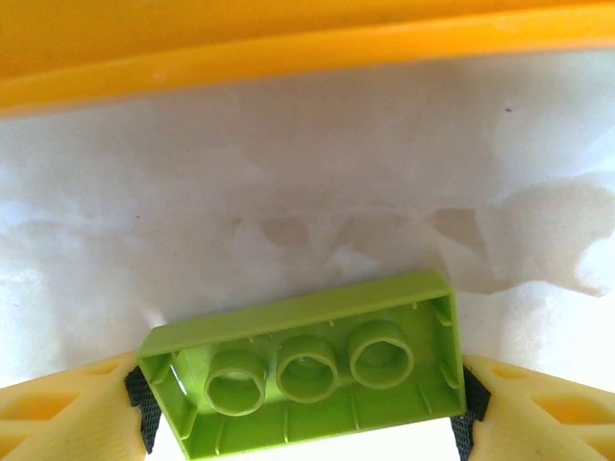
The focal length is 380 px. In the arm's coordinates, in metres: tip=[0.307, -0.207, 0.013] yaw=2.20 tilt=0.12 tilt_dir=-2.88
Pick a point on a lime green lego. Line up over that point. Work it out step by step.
Lime green lego: pixel (307, 370)
Going straight down, the gripper lands at: (304, 371)
Gap right in the picture: about 0.000 m
Gap up in the picture: about 0.007 m
Picture right, in the arm's axes = (cos(yaw), sin(yaw)) = (cos(2.20), sin(2.20)) = (-0.589, 0.808)
Picture up, in the arm's axes = (-sin(yaw), cos(yaw)) = (-0.808, -0.589)
Move = gap right * picture right + gap up * picture up = 0.000 * (-0.589, 0.808) + 0.007 * (-0.808, -0.589) = (-0.006, -0.004) m
New position = tip + move = (0.307, -0.207) + (-0.006, -0.004) = (0.301, -0.211) m
Distance to move = sqrt((-0.006)^2 + (-0.004)^2) = 0.007 m
Lined up to begin with (within 0.02 m)? 0.007 < 0.02, so yes
